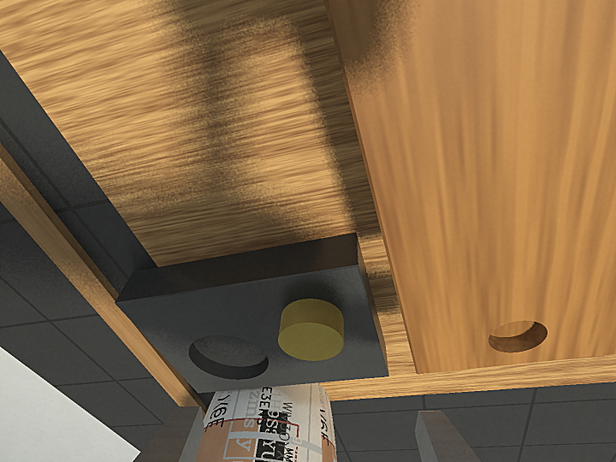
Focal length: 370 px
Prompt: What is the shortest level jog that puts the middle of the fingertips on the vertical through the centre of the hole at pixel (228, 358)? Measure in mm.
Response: 47 millimeters

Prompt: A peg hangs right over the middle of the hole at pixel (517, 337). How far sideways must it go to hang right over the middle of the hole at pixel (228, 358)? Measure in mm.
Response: 113 millimeters

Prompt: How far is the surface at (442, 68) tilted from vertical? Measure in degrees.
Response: 90°

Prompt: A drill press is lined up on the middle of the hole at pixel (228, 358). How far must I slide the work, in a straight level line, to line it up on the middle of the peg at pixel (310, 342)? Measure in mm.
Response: 47 millimeters

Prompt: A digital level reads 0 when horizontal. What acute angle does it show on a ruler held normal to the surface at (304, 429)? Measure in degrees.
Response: 5°

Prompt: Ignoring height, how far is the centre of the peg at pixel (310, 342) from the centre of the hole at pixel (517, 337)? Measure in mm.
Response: 66 millimeters

